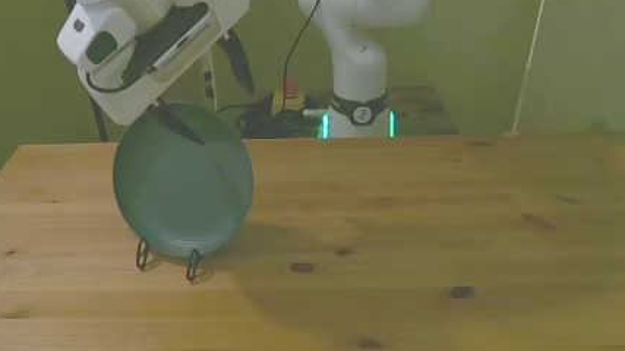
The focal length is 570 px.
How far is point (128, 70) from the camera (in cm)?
58.4
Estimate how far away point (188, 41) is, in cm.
60.4
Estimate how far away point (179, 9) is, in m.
0.582
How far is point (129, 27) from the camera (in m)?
0.535
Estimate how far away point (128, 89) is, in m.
0.592
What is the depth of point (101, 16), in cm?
52.6
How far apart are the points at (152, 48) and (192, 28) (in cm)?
4.7
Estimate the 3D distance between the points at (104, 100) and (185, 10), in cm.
12.3
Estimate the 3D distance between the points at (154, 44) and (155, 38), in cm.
0.6
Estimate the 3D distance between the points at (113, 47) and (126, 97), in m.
0.065
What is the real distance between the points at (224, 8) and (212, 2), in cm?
1.6
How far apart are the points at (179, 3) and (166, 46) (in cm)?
4.5
